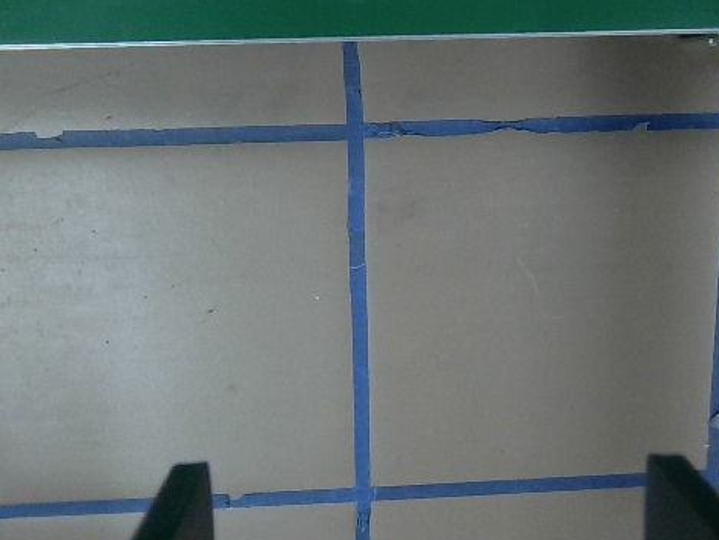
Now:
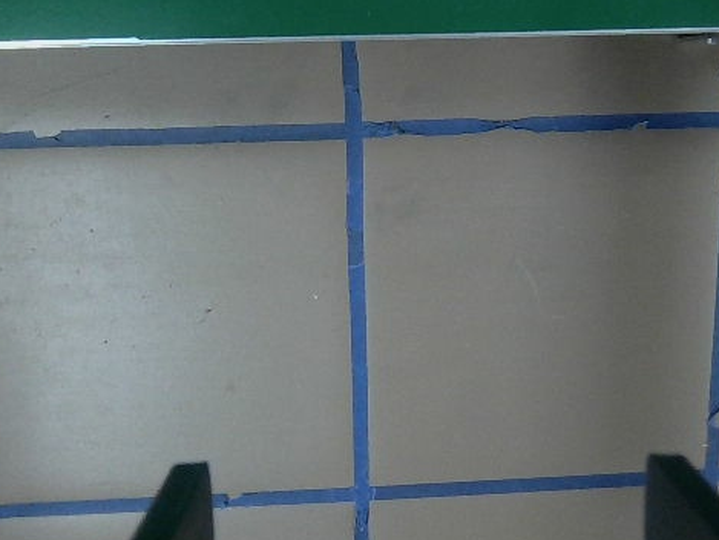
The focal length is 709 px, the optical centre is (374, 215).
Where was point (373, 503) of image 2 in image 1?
[374, 504]
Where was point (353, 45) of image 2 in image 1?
[355, 46]
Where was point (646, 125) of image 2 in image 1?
[647, 126]
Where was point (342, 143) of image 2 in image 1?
[344, 144]
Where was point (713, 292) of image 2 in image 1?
[714, 293]
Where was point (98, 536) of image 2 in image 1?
[99, 536]
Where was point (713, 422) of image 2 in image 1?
[714, 423]
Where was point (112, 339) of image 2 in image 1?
[114, 340]
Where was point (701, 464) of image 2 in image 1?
[702, 464]
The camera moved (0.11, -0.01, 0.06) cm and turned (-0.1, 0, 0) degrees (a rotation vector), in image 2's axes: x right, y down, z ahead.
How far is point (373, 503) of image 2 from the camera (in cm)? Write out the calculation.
Same point in image 1: (374, 504)
Lens distortion: small
Corrected for the turn = (374, 504) rotated by (0.1, 0, 0) degrees = (374, 503)
Disparity in x = 374 - 373 = 1 px, too small to triangulate
Depth by eye ≈ 47.9 cm
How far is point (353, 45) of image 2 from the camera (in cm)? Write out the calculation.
Same point in image 1: (355, 46)
Lens distortion: small
Corrected for the turn = (355, 46) rotated by (0.1, 0, 0) degrees = (355, 45)
Disparity in x = 355 - 353 = 2 px, too small to triangulate
Depth by eye ≈ 43.0 cm
